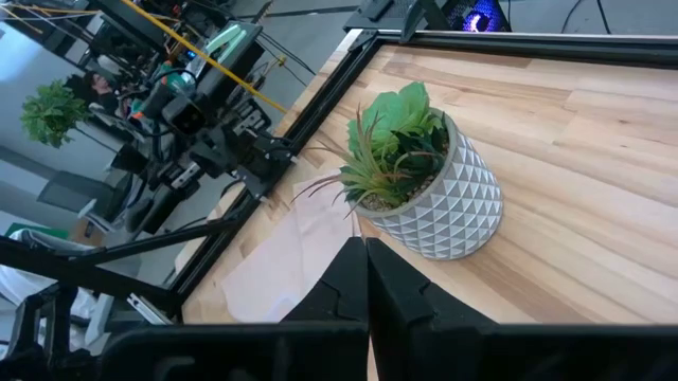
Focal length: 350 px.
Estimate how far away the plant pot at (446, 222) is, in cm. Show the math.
Real size ≈ 11.4 cm
Edges: (403, 243), (483, 161)
Size in the image = √((483 − 403)² + (243 − 161)²) = 115 px
Distance from the camera = focal length × real size ÷ size in the image = 350 × 11.4 ÷ 115 = 34.7 cm
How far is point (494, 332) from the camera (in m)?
0.037
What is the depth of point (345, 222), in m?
0.523
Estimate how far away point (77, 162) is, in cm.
364.2
